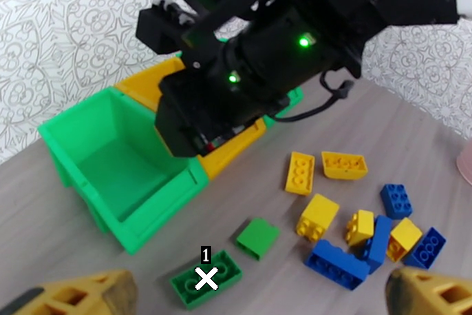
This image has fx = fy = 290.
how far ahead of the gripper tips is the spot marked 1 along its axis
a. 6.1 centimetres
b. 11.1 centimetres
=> b
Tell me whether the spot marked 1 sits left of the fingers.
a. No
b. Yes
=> b
